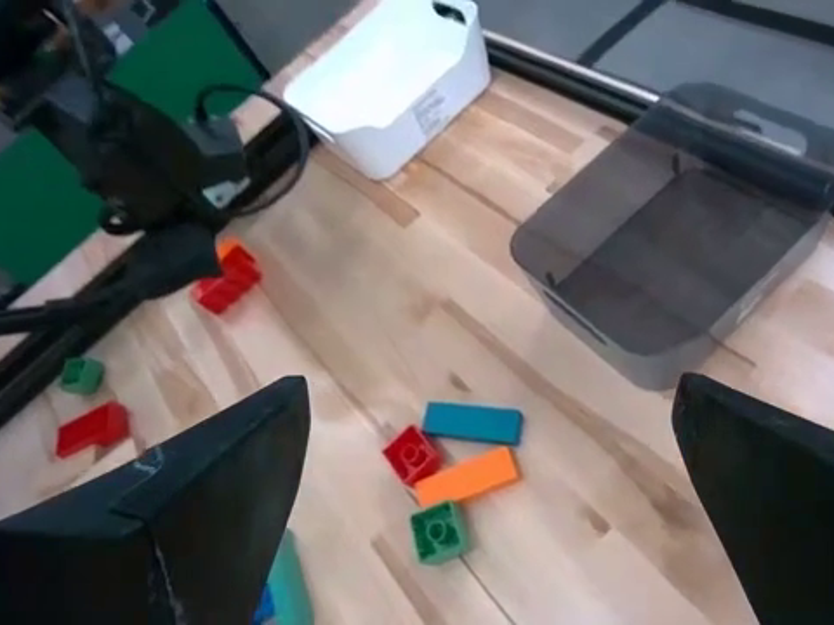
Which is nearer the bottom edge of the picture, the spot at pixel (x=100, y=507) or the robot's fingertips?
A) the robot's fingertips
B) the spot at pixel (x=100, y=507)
B)
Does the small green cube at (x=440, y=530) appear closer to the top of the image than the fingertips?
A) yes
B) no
B)
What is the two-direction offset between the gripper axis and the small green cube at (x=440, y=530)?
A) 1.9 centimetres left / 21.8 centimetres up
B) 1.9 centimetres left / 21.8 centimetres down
B)
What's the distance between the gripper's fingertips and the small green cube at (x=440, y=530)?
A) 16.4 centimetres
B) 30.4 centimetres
B)
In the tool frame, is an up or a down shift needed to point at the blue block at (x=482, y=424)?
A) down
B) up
A)
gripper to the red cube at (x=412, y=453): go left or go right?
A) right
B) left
B)
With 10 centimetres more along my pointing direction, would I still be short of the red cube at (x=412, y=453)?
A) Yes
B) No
A)
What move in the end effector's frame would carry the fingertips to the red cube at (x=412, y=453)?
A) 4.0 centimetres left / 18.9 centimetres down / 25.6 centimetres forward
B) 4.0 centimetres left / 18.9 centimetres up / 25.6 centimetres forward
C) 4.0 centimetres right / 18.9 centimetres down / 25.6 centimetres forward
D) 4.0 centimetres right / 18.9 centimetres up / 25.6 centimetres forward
A)
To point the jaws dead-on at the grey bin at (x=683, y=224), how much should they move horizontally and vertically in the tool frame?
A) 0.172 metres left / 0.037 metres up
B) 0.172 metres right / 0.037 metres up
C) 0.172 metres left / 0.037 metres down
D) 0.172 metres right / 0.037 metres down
D)
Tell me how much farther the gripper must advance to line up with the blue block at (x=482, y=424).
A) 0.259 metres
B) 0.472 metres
A)
